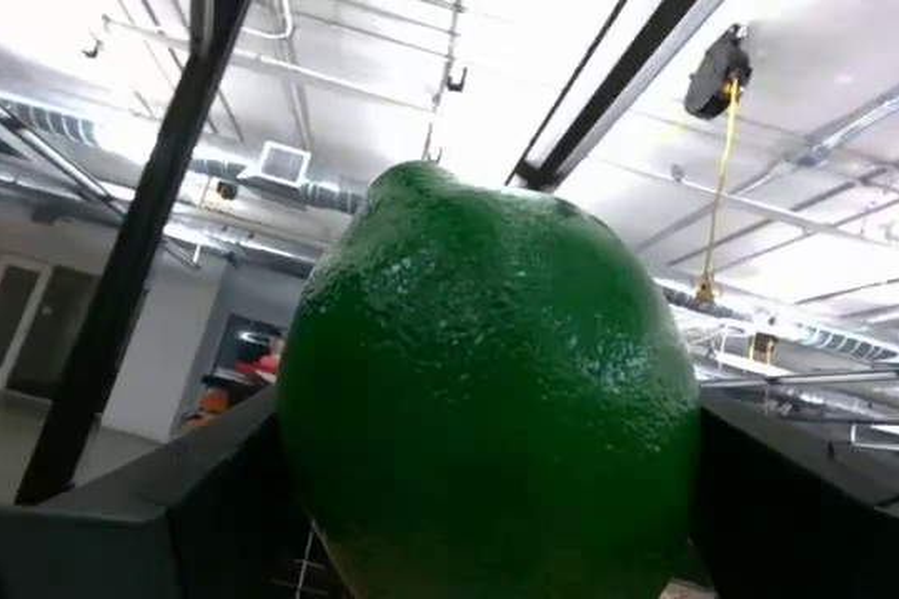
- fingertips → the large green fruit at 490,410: 0.046 m
